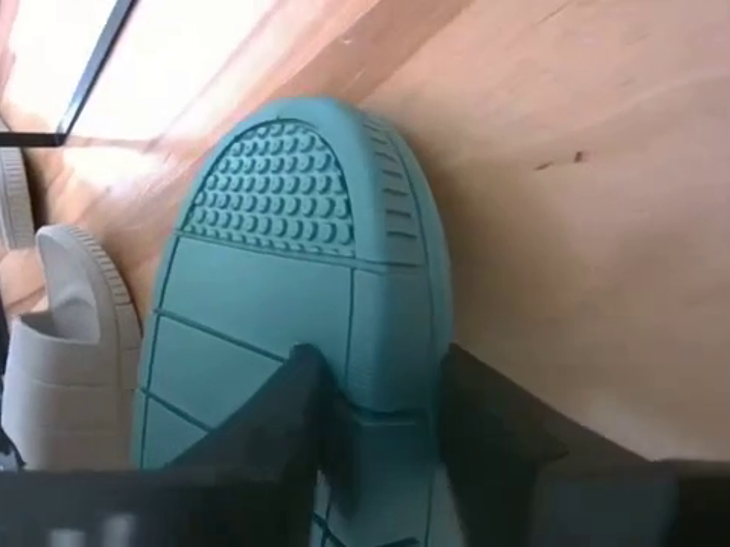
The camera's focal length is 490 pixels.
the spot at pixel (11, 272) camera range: 48.8cm
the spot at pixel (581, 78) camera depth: 10.1cm
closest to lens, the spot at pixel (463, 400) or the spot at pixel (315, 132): The spot at pixel (463, 400)
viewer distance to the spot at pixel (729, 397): 9.2cm
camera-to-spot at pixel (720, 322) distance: 9.1cm
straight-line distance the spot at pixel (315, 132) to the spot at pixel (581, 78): 5.7cm
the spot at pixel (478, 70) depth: 11.6cm
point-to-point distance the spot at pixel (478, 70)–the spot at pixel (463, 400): 7.6cm
